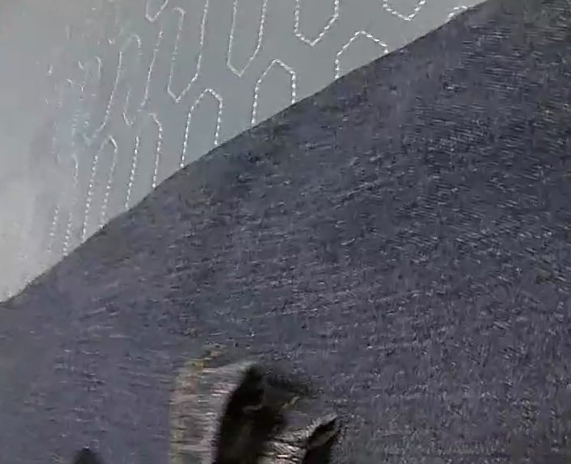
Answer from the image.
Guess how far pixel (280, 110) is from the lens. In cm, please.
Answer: 18.9
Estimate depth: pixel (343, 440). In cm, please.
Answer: 12.9
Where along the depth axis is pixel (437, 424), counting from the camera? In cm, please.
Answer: 11.6
